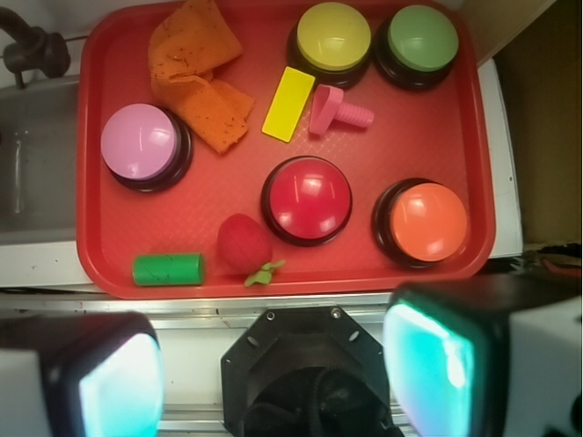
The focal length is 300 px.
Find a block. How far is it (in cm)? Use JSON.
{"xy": [167, 270], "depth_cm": 27.0}
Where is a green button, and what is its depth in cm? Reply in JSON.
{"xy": [421, 41], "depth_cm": 28.1}
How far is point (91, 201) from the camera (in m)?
0.284
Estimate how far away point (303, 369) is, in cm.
21.7
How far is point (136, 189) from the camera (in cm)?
28.2
